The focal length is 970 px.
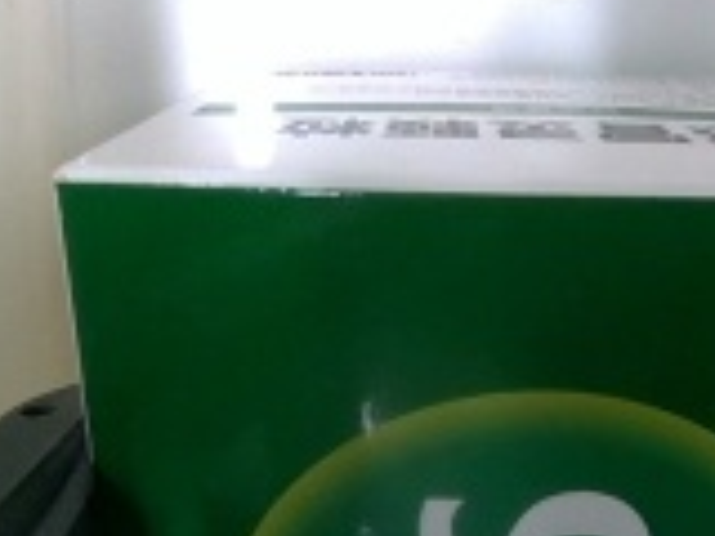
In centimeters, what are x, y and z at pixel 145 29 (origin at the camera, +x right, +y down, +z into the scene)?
(-3.2, -3.6, 15.3)

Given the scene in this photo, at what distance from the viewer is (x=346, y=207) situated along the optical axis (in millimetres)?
71

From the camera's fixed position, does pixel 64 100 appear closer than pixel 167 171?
No

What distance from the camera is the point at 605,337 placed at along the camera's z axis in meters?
0.072

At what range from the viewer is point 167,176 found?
72 mm

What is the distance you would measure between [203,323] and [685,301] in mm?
36

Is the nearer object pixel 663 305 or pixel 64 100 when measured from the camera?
pixel 663 305

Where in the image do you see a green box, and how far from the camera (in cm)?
[551,502], 7.5 cm

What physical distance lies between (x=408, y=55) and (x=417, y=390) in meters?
0.090

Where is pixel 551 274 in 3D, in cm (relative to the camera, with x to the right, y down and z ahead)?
(1.4, 0.1, 7.1)

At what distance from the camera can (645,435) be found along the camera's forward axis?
0.241ft

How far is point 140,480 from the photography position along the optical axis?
0.257ft

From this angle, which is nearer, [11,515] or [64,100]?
[11,515]

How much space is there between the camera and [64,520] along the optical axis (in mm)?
76

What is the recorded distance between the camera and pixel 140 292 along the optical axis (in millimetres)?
74

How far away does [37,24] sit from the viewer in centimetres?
15.1
